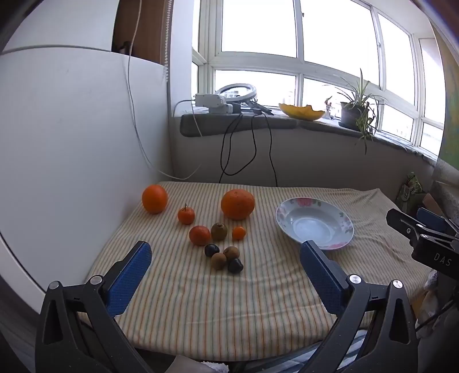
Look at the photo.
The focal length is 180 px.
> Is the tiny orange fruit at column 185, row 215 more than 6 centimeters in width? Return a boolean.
False
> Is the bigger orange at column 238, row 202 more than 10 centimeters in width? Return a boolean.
False
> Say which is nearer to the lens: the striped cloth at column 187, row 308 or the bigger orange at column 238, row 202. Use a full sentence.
Comparing how far the striped cloth at column 187, row 308 and the bigger orange at column 238, row 202 are from the camera, the nearer is the striped cloth.
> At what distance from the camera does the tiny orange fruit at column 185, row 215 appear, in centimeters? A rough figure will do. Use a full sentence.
The tiny orange fruit at column 185, row 215 has a depth from the camera of 36 centimeters.
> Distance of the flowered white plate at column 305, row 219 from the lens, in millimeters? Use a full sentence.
Seen from the camera, the flowered white plate at column 305, row 219 lies at a depth of 373 millimeters.
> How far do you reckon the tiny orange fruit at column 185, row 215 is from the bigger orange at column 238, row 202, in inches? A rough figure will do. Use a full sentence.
Measured point to point, the tiny orange fruit at column 185, row 215 and the bigger orange at column 238, row 202 are 4 inches apart.
